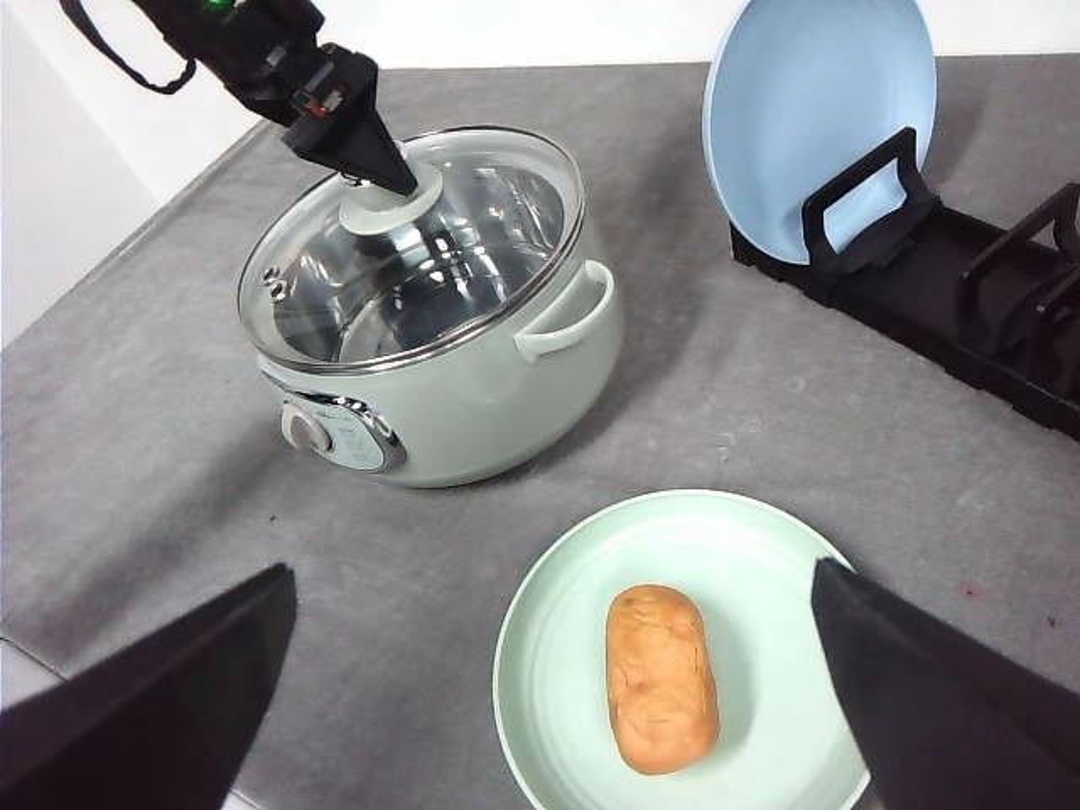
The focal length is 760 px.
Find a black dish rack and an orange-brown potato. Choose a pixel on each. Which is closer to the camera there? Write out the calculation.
Black dish rack: at (976, 296), depth ~ 45.3 cm
Orange-brown potato: at (662, 687), depth ~ 35.4 cm
Compare the depths: 35.4 < 45.3
Answer: orange-brown potato
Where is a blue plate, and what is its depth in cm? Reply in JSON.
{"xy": [815, 80], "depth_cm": 53.3}
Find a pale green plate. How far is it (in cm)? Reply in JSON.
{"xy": [733, 552], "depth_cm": 43.7}
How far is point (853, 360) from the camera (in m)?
0.512
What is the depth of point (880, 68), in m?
0.545
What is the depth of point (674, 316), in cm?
58.3
